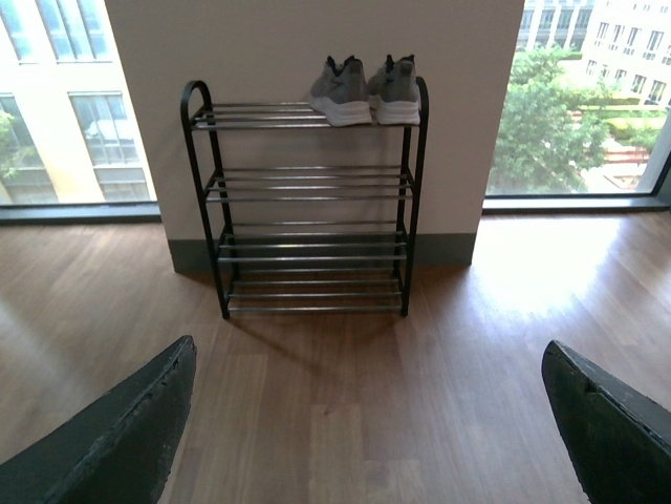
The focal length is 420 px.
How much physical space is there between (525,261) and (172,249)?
1.083m

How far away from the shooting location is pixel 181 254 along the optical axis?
1.238 m

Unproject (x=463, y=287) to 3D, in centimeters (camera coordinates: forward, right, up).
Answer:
(120.3, 36.9, -8.7)

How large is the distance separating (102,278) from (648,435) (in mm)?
1356

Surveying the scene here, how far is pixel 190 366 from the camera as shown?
0.308ft

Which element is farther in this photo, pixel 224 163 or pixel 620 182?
pixel 620 182

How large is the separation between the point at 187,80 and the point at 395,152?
1.773 ft

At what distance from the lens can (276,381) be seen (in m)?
0.905

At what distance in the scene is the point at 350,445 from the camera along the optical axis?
0.783m

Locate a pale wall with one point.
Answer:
(316, 43)

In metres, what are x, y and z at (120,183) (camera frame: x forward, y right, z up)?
(1.485, -0.772, 0.264)

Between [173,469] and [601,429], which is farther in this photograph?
[173,469]

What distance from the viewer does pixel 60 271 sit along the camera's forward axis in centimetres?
124.8

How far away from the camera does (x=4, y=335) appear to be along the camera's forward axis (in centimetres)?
100.5

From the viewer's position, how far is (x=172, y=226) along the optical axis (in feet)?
3.949

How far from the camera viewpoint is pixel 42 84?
1314 millimetres

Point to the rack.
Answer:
(309, 193)

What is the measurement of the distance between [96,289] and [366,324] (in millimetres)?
762

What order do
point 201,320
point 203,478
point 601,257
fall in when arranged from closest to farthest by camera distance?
point 203,478
point 201,320
point 601,257
